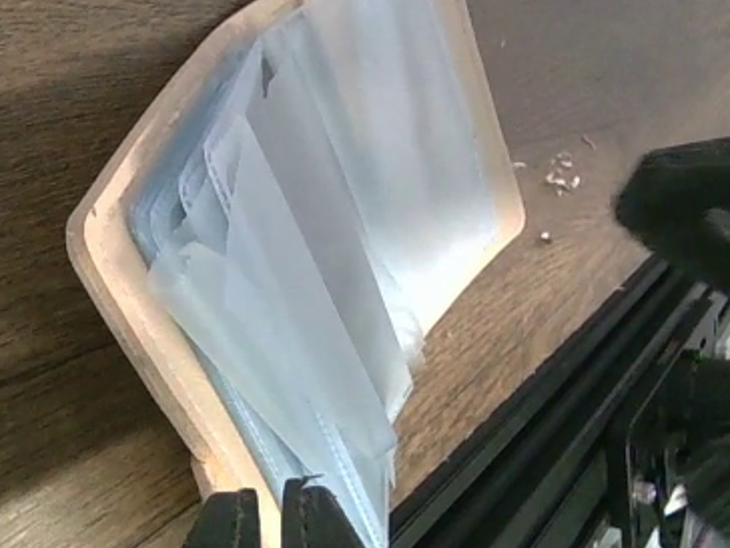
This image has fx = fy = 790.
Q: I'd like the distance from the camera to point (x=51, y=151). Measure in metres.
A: 0.126 metres
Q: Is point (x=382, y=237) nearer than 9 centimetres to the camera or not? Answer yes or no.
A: No
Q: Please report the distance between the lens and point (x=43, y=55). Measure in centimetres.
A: 12.4 centimetres
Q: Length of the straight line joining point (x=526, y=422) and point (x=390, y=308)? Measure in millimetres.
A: 133 millimetres
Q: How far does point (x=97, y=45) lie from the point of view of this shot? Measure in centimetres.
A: 13.3 centimetres
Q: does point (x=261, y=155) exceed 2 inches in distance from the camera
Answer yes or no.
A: Yes
